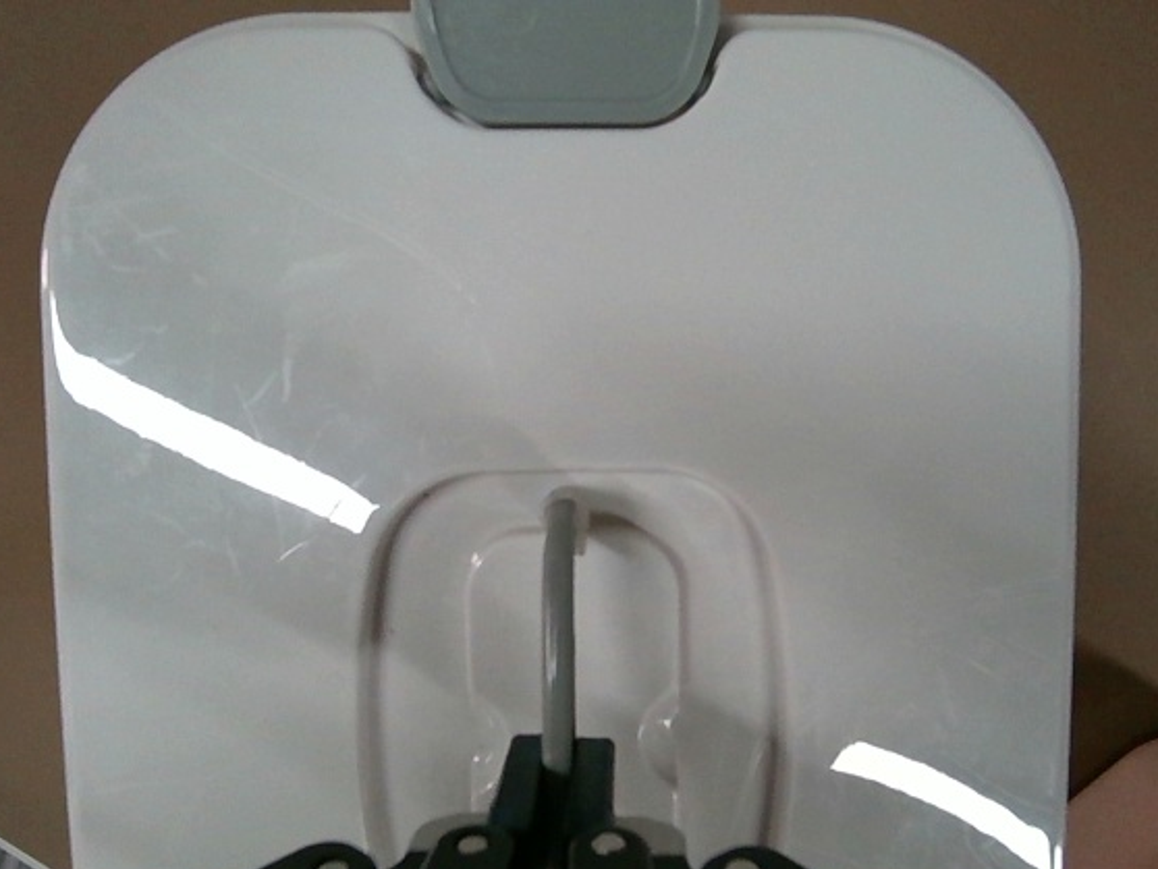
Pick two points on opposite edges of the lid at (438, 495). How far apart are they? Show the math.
Real span ≈ 22.3 cm
Edge pixels: (50, 487), (1075, 509)
Span in pixels = √((1075 − 50)² + (509 − 487)²) = 1025 px
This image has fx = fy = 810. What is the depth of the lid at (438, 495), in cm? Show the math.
Depth = focal length × real span ÷ span in pixels = 810 × 22.3 ÷ 1025 = 17.6 cm
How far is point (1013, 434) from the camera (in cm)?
17.2
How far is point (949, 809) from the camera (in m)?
0.179
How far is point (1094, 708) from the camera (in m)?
0.503
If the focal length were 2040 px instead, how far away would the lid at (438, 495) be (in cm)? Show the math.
Depth = focal length × real span ÷ span in pixels = 2040 × 22.3 ÷ 1025 = 44.4 cm
